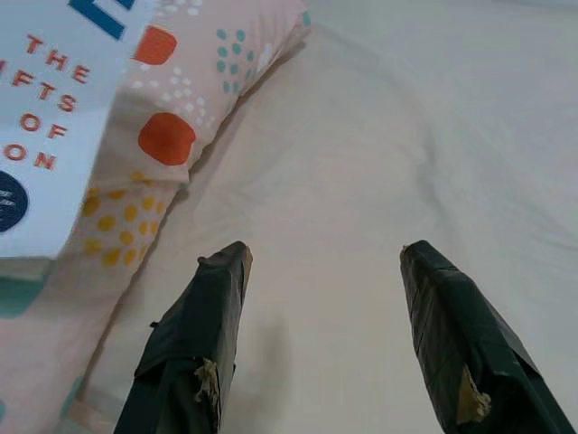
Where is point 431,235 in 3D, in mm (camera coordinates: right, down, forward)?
(151, 23, 390)

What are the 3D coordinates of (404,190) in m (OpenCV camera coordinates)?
(0.134, -0.027, 0.430)

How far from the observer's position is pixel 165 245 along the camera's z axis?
0.39 metres

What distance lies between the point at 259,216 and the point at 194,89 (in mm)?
158

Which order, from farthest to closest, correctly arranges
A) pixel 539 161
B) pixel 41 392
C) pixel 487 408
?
1. pixel 539 161
2. pixel 41 392
3. pixel 487 408

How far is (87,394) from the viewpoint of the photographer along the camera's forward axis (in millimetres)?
325

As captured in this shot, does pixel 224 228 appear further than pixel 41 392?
Yes

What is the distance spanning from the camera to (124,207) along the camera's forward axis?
0.33 m

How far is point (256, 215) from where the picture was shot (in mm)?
408

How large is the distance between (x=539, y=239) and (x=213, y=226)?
346 millimetres

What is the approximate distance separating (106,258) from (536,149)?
0.51 m

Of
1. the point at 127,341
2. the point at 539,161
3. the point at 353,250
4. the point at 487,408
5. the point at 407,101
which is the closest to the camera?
the point at 487,408

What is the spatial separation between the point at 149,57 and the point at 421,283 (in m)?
0.39

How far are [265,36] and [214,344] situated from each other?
0.51 metres

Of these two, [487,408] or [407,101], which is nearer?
[487,408]

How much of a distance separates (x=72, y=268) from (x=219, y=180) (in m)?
0.20

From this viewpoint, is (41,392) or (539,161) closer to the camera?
(41,392)

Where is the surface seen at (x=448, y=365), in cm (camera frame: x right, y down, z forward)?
(3.2, 3.0, 7.3)

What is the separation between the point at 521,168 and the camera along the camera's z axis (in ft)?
1.46

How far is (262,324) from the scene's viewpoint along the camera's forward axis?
33.8 cm

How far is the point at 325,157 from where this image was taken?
46.7 cm

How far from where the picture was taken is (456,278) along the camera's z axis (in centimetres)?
8.1

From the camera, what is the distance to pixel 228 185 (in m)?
0.45
